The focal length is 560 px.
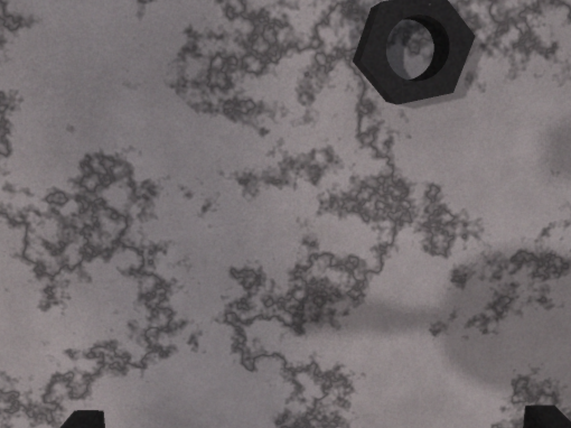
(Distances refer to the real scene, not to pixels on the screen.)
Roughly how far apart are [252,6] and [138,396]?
184 millimetres

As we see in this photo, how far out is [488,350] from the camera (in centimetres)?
26.5

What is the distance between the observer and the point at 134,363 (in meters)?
0.26

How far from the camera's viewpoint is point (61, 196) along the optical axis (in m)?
0.24

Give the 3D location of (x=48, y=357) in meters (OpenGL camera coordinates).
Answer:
(-0.109, -0.066, -0.258)

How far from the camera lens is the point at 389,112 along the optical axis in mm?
235

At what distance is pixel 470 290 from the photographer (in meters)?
0.26

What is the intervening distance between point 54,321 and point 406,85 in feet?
0.61

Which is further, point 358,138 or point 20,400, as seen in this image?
point 20,400

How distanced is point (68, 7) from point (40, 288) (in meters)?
0.12

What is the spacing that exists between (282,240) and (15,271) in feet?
0.39

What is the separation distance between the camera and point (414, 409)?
0.27 meters

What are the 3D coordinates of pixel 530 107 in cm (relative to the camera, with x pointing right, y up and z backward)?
(10.5, 4.6, -23.6)

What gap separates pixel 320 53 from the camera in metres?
0.23

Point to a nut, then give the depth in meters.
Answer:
[445,46], 0.214 meters

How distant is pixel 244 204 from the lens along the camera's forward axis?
0.24m
